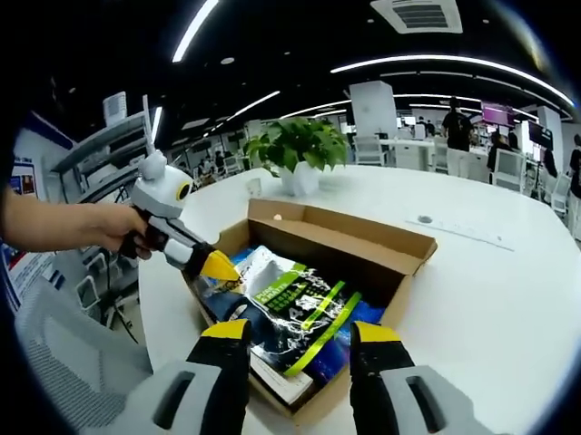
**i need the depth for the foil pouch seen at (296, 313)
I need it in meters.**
0.170 m

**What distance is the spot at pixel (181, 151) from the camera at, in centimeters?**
503.3 cm

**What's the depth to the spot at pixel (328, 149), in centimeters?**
60.3 cm

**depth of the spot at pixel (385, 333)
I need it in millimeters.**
80 mm

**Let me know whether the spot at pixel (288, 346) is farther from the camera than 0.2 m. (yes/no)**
no

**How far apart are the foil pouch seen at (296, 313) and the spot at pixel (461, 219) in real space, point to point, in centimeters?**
47.3 cm

